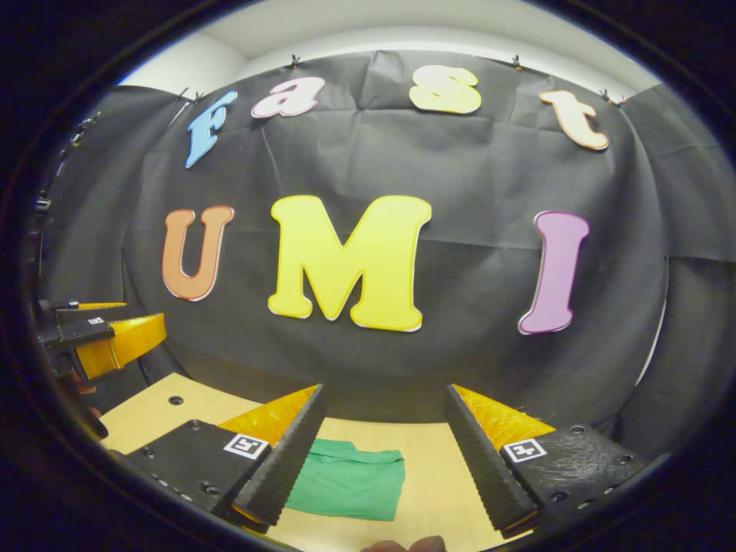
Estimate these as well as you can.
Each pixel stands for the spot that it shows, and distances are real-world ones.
Measure how far point (335, 184) and point (430, 405) are from each other. Answer: 64.1 centimeters
depth check: point (565, 215) vs point (242, 291), which is farther Answer: point (242, 291)
Camera distance of point (220, 155)? Answer: 54.3 centimeters
